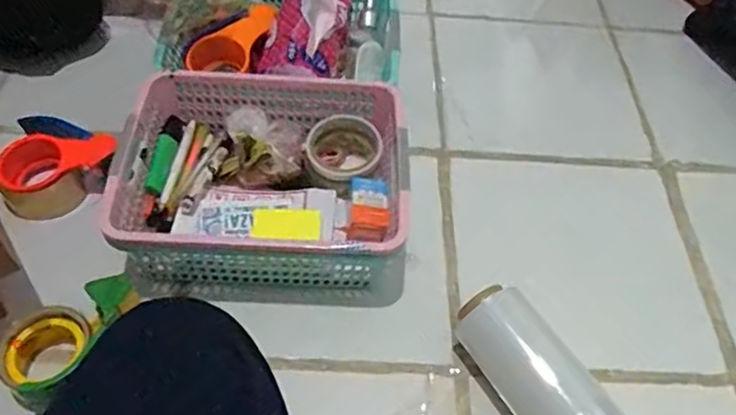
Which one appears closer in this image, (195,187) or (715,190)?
(195,187)

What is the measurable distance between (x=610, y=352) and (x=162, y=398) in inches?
25.50

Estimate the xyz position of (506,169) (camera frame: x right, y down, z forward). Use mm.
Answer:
(194, -53, 852)

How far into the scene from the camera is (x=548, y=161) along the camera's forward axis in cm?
85.4

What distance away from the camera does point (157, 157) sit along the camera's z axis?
72.3cm

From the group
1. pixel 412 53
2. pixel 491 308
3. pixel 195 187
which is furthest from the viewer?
pixel 412 53

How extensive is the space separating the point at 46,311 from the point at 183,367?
0.210 metres

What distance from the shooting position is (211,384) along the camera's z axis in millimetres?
494

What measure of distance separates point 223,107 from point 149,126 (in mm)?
91

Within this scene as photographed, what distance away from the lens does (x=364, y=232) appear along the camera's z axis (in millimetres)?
685

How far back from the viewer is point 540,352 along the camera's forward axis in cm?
59.7

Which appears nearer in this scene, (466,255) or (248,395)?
(248,395)

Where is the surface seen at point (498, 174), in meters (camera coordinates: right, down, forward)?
(0.183, -0.046, 0.852)

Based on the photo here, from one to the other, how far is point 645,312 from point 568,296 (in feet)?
0.346

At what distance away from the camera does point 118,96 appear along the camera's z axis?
0.981 metres

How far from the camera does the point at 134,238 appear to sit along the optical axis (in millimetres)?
590

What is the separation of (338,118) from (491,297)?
303mm

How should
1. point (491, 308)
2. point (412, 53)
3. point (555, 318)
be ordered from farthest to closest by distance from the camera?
1. point (412, 53)
2. point (555, 318)
3. point (491, 308)

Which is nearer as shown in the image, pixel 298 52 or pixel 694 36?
pixel 298 52

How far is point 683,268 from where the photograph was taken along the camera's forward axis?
2.753 feet

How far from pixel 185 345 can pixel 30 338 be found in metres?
0.236

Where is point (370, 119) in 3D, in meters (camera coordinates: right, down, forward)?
(0.004, -0.113, 0.781)

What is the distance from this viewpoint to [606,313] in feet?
2.879
